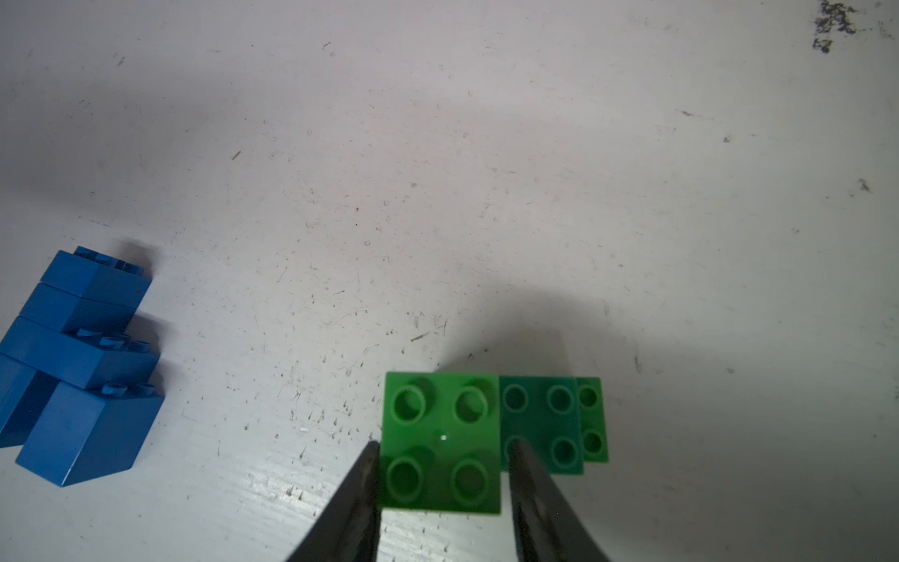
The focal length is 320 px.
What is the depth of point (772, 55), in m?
0.22
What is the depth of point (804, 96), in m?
0.21
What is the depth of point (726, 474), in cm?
15.6
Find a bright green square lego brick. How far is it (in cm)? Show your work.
Location: (438, 469)
Endpoints: (381, 441), (499, 444)
Size in the image = √((499 - 381)² + (444 - 441)²) = 118 px
True size ≈ 3.1 cm
Depth = focal length · true size / size in the image = 320 · 3.1 / 118 = 8.4 cm
